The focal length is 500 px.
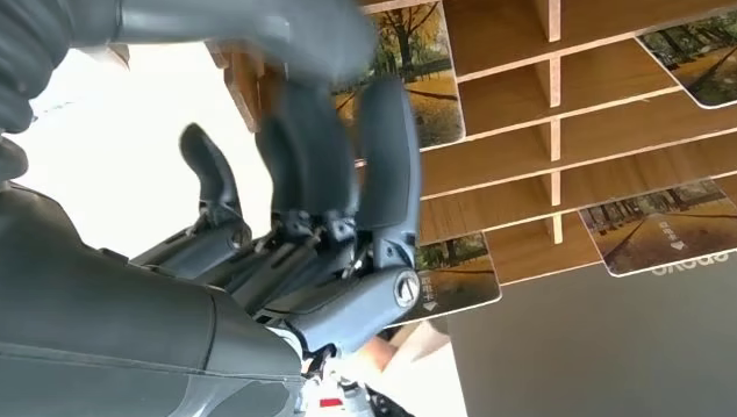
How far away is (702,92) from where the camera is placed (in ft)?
0.441

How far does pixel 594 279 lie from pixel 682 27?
0.234 m

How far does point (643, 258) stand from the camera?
184 millimetres

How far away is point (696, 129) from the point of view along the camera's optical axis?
0.185 meters

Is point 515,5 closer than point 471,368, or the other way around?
point 515,5

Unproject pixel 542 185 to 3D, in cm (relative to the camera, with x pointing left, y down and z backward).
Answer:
(-7.4, -1.0, -21.2)

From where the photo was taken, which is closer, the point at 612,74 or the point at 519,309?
the point at 612,74

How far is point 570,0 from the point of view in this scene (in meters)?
0.162

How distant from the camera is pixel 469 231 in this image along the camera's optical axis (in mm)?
210

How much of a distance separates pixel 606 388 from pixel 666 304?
71 mm

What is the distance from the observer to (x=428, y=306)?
7.80 inches

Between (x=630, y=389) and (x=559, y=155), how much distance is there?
0.634ft

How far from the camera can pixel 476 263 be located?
0.204 meters

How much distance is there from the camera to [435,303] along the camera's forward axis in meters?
0.199

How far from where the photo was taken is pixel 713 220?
7.30 inches

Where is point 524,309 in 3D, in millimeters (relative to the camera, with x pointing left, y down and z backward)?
(-110, 71, -354)

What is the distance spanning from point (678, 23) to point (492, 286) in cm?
11.0

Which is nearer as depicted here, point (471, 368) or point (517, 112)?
point (517, 112)

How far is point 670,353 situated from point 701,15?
0.235 metres

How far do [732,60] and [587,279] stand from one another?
0.784 ft

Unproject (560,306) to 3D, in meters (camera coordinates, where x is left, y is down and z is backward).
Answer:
(-0.133, 0.068, -0.348)
